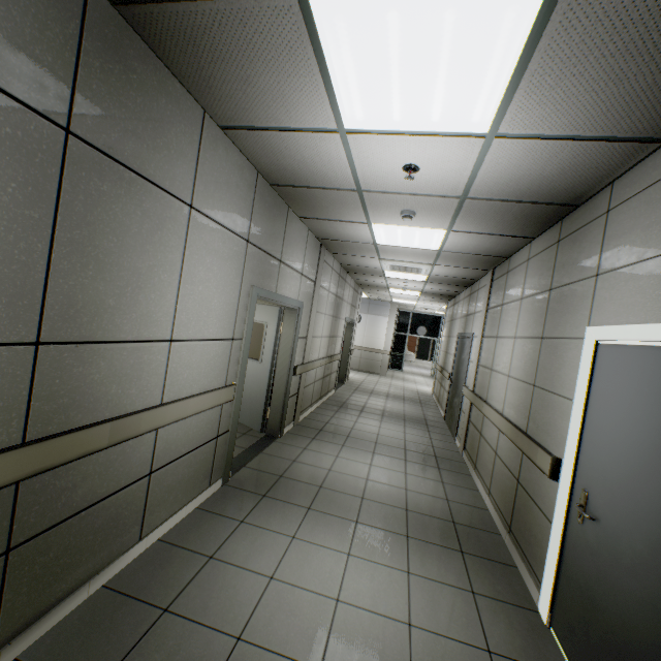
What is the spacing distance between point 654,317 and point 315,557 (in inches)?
113

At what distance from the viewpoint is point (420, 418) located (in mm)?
7969

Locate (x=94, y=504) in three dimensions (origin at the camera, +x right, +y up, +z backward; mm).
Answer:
(-1439, -1061, -2016)

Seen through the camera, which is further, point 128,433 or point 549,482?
point 549,482

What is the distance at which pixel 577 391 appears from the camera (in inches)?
97.2

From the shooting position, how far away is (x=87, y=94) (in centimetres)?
160

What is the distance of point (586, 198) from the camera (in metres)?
2.79

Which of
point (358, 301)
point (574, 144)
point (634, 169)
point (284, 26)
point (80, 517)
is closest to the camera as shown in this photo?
point (284, 26)

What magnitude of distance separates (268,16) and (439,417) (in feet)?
27.4

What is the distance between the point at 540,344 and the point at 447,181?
1.87 m

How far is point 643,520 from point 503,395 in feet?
8.45

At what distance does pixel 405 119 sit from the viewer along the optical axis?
2.13 meters

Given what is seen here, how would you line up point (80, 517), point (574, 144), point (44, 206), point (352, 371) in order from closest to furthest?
point (44, 206)
point (80, 517)
point (574, 144)
point (352, 371)

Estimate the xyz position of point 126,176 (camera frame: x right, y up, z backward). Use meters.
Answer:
(-1.16, 0.88, -1.87)

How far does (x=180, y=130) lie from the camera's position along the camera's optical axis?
2213 millimetres

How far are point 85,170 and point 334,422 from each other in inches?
224

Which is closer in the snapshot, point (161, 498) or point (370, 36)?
point (370, 36)

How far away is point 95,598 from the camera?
2.05m

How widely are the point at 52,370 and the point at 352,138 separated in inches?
93.6

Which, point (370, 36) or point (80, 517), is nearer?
point (370, 36)

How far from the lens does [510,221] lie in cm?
352

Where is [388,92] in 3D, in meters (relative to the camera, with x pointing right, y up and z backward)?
(0.34, 1.38, -1.92)

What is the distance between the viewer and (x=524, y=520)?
121 inches
